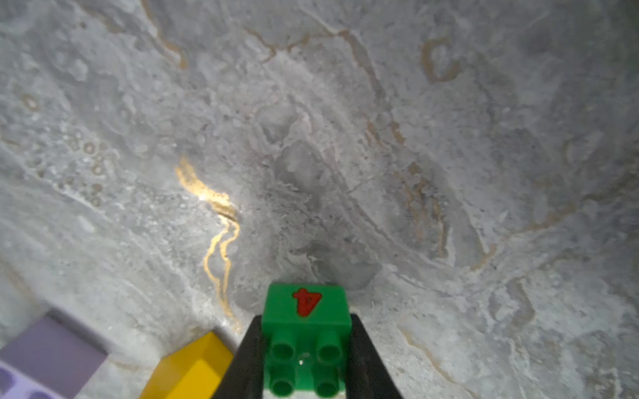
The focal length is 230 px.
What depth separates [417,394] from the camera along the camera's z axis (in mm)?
123

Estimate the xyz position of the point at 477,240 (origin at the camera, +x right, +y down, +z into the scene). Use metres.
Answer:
(0.064, 0.015, 0.098)

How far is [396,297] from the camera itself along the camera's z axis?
104 millimetres

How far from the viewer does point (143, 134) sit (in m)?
0.08

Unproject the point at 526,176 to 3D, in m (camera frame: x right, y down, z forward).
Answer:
(0.077, -0.008, 0.092)

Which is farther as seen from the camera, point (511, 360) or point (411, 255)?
point (511, 360)

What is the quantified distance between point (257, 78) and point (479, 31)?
0.237ft

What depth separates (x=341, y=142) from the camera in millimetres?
83

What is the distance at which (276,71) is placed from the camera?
0.07m

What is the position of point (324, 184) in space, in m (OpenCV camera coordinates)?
(0.002, -0.005, 0.087)

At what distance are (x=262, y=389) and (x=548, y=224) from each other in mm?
125

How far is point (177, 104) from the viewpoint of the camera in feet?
0.25

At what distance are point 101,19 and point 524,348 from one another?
20.8cm

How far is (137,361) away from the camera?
106 mm

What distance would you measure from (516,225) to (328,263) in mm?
77

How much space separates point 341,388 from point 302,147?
8.4 centimetres

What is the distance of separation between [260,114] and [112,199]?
63 mm

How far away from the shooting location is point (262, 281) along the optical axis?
9.7 cm

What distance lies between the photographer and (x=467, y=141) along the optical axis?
3.38 inches

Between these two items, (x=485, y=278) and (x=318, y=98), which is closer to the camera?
(x=318, y=98)

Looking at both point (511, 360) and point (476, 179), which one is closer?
point (476, 179)
